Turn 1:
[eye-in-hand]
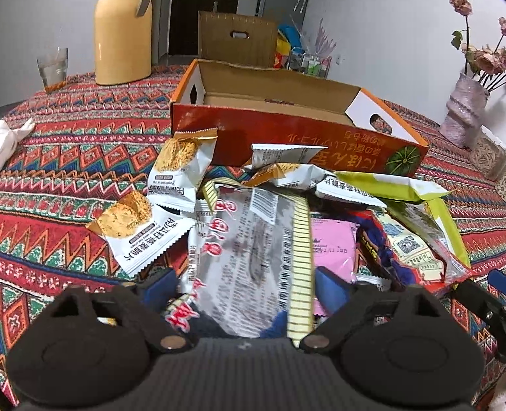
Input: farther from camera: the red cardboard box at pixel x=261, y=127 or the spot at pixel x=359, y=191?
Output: the red cardboard box at pixel x=261, y=127
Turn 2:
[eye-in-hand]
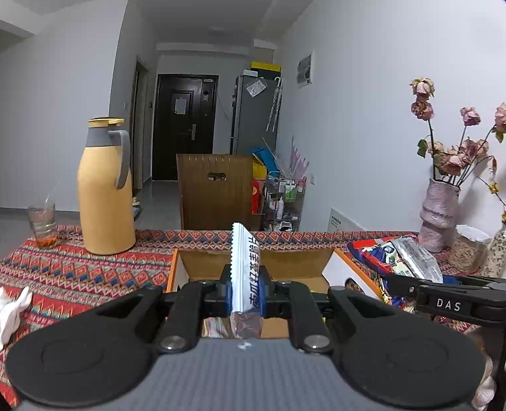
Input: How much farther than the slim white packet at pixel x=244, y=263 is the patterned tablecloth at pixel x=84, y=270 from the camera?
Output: around 28.3 centimeters
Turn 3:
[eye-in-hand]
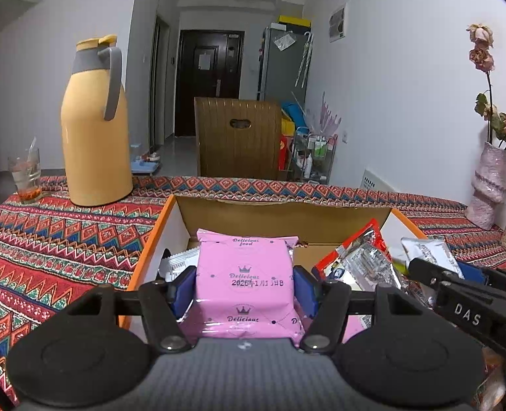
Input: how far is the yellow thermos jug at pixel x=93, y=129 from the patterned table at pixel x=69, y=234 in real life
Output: around 17.6 centimeters
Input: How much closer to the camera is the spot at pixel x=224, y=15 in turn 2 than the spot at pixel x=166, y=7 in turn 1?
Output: 42.6 centimeters
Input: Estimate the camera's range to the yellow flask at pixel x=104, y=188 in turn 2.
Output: around 45.3 centimeters
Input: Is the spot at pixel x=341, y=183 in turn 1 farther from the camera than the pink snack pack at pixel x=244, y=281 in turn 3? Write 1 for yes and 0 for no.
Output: 1
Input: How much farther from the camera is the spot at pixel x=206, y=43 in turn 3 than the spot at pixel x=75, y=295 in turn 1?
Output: 366.6 centimeters
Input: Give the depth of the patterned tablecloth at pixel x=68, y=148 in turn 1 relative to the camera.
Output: around 25.1 centimeters
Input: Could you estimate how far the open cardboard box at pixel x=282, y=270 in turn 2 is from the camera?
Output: around 48.4 centimeters
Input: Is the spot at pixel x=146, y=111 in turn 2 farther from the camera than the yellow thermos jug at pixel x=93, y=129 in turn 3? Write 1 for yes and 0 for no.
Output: 1
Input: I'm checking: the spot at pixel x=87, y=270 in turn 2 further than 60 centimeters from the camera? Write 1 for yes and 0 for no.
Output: 0
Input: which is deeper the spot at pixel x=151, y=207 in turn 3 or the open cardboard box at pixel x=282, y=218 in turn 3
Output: the spot at pixel x=151, y=207 in turn 3
